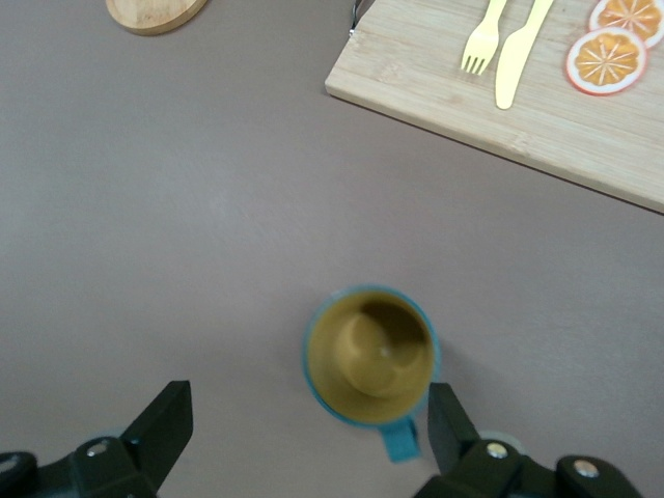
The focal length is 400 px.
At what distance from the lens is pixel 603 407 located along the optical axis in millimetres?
293

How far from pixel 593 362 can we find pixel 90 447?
32.6 centimetres

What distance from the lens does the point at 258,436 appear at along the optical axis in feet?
1.100

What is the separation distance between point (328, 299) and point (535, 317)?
16.8cm

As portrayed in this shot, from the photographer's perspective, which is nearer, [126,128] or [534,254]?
[534,254]

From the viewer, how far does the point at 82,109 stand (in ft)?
1.498

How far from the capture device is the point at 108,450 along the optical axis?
0.106 meters

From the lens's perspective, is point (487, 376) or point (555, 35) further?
point (555, 35)

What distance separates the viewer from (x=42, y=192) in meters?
0.440

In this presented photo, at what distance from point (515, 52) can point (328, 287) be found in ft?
0.860

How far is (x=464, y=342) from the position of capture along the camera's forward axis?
1.054ft

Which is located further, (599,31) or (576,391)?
(599,31)

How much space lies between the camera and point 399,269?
34.5 centimetres

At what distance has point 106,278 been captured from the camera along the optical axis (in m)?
0.399

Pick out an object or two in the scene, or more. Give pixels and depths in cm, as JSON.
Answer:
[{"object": "cup", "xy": [370, 355], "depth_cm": 32.8}]

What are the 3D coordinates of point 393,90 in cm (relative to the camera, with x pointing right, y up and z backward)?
(5.4, 14.9, -36.7)

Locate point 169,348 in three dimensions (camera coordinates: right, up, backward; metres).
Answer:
(-0.153, -0.087, -0.369)

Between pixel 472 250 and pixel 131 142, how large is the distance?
1.208 ft
